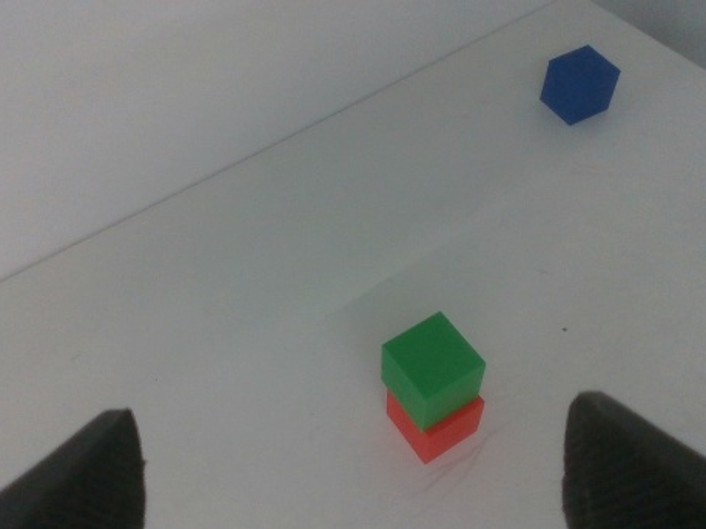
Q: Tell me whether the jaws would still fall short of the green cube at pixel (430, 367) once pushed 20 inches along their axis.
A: no
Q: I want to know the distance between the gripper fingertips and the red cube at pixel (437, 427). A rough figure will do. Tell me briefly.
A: 15 inches, roughly.
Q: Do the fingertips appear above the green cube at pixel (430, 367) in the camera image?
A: No.
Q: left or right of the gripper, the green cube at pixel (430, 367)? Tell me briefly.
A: Easy: right.
